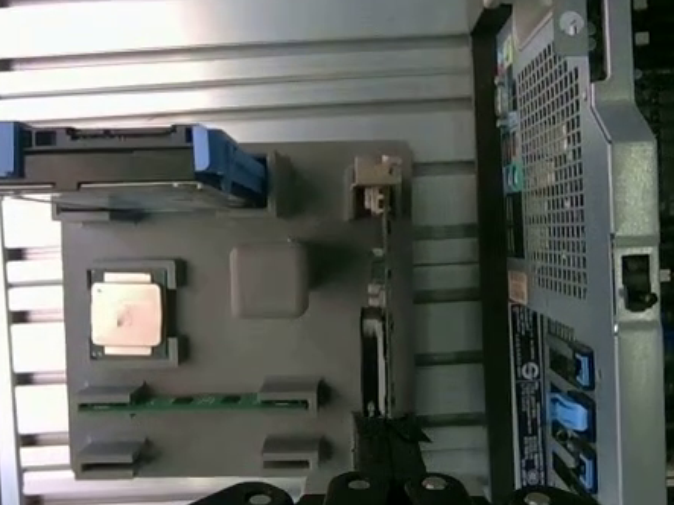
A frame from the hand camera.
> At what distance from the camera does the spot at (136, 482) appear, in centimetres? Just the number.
38.8
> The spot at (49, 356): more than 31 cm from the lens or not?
yes
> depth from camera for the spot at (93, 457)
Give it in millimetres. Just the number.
355
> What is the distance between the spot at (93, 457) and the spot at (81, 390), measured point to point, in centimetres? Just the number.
4.0
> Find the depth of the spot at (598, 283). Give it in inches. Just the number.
8.6
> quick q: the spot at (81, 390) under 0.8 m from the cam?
yes
